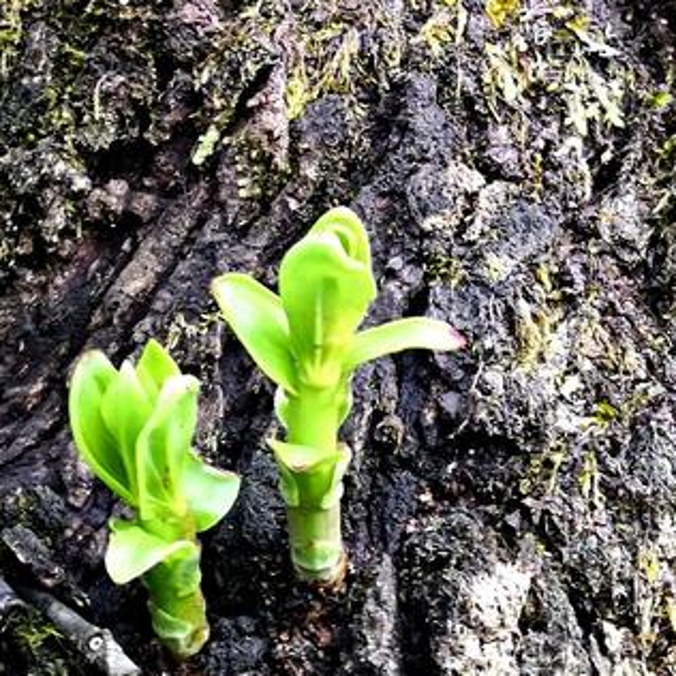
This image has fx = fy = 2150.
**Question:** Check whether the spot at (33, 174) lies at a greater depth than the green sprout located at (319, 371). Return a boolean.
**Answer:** true

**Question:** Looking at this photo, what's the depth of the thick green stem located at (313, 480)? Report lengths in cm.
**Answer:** roughly 37.3 cm

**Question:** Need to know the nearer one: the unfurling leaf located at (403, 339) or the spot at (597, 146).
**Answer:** the unfurling leaf located at (403, 339)

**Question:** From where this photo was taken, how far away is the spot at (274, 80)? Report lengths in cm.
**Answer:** roughly 43.4 cm

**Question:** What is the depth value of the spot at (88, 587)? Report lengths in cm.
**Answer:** roughly 39.4 cm

